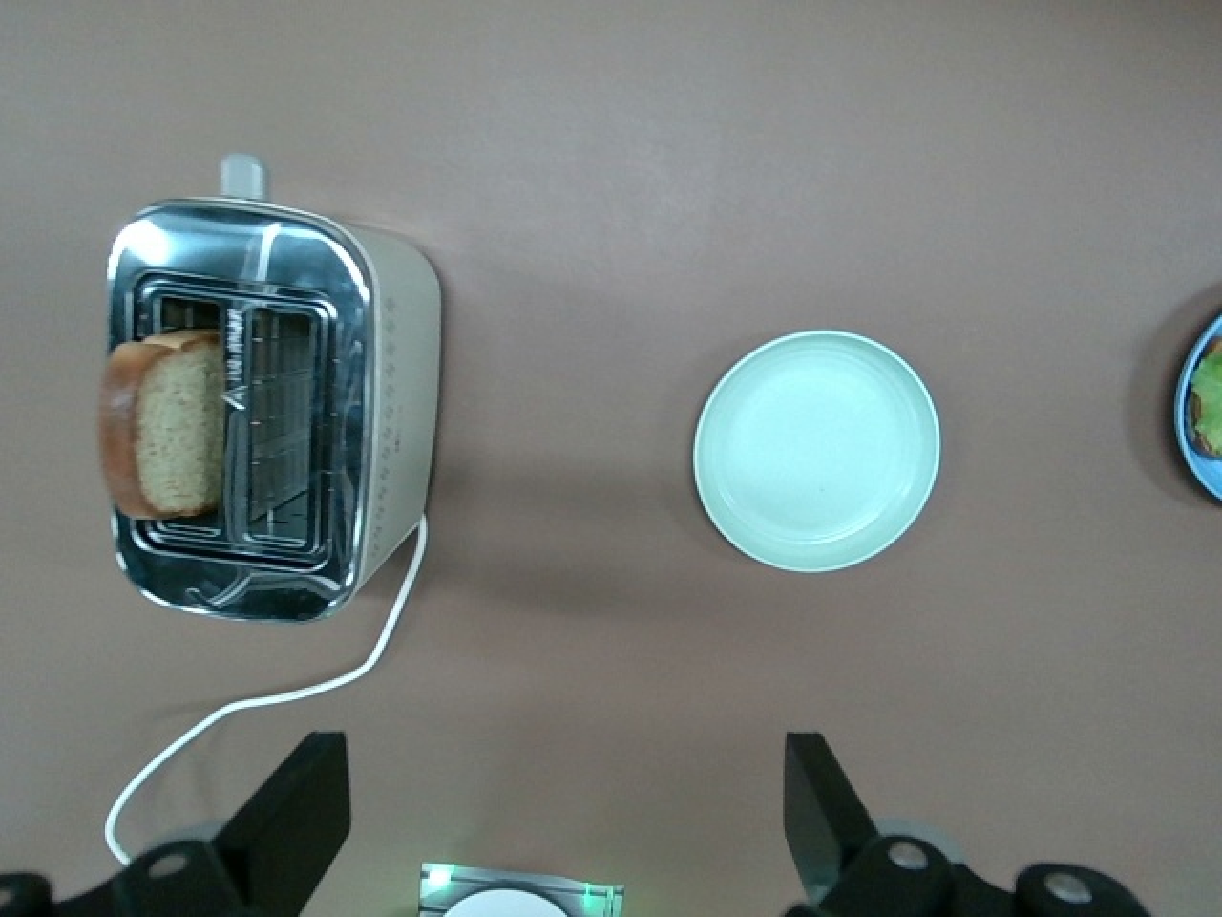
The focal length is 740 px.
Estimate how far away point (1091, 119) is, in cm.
56.2
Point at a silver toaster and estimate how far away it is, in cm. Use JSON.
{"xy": [325, 306], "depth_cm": 41.7}
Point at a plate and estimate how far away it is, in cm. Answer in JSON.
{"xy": [816, 453], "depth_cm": 61.4}
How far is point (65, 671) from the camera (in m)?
0.664
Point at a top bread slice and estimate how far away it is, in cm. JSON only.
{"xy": [163, 381], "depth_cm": 40.1}
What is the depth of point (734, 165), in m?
0.571
